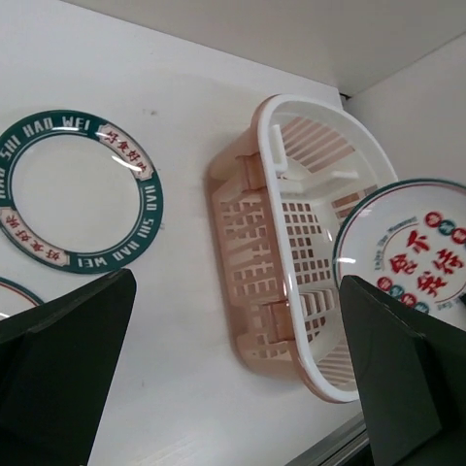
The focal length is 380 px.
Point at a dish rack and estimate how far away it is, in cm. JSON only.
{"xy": [283, 220], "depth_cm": 44.1}
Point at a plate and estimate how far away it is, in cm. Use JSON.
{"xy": [430, 242], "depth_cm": 44.5}
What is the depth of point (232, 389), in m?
0.537
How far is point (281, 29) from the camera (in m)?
0.661
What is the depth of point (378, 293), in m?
0.115
